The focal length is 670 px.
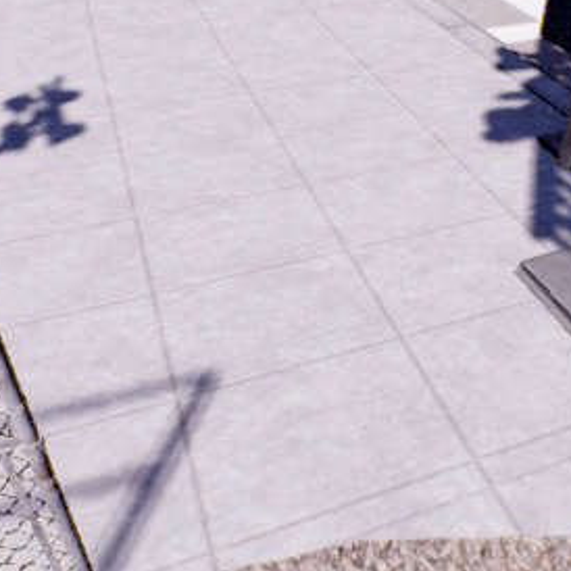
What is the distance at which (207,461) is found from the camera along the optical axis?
326cm

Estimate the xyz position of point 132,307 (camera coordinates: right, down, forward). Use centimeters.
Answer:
(-88, 10, 403)

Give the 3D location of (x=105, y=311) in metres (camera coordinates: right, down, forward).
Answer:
(-1.03, 0.13, 4.02)

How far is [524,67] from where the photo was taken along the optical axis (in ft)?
20.8

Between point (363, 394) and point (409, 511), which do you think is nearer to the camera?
point (409, 511)

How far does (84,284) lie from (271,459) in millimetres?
1712

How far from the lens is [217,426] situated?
340 cm

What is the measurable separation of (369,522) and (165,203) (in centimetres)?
271

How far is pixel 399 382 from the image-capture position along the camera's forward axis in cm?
354

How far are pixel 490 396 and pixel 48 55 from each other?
568 cm

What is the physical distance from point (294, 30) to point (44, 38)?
2.71m

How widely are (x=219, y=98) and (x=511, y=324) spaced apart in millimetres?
3491

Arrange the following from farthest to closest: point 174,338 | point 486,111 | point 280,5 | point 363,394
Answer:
point 280,5, point 486,111, point 174,338, point 363,394

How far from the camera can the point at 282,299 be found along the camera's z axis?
13.2ft

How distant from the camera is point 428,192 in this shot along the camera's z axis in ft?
15.8

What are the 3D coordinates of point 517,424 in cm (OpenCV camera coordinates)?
(116, 67, 332)

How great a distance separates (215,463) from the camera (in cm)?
325

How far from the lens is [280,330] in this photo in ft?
12.6

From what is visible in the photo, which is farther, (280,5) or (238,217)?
(280,5)

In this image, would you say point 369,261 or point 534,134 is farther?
point 534,134

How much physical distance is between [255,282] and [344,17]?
467cm

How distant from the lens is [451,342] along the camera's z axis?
12.2 feet

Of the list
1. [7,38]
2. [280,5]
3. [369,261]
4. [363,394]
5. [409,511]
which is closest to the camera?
[409,511]
